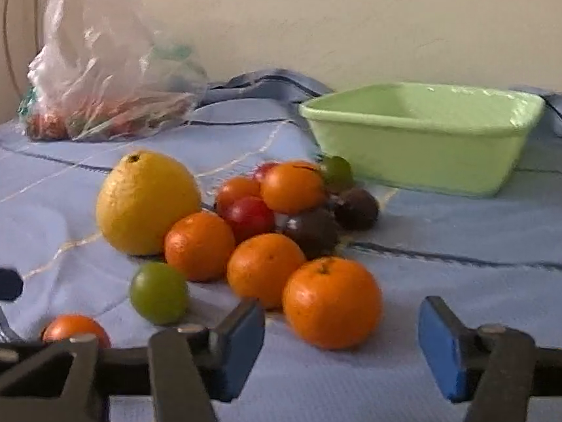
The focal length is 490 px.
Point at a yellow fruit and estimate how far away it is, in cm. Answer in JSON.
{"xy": [149, 189], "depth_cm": 26.0}
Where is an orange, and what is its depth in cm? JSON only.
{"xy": [262, 263], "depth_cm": 21.9}
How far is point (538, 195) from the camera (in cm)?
33.1
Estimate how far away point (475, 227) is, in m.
0.29
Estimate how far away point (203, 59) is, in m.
0.62
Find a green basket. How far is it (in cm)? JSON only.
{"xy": [451, 139], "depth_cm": 31.1}
